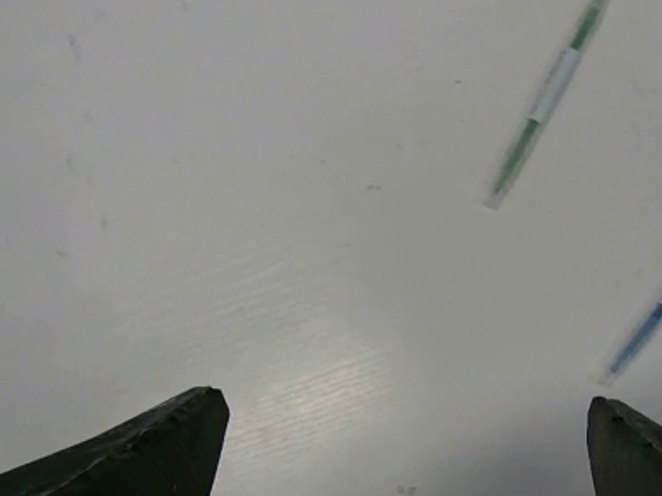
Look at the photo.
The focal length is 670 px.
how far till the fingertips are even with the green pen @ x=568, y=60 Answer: That'd be 27 cm.
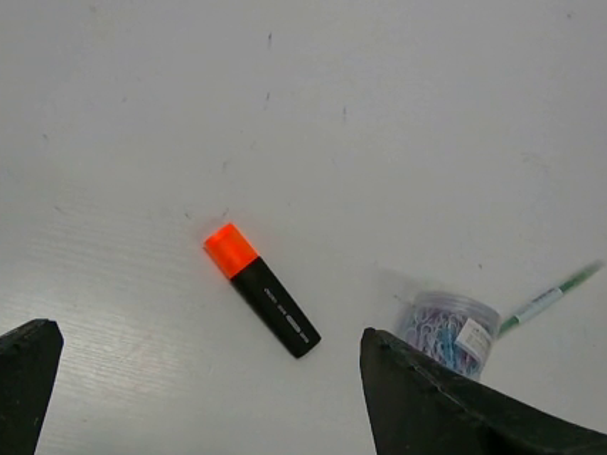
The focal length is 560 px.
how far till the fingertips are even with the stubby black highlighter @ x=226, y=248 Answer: That'd be 18 cm.
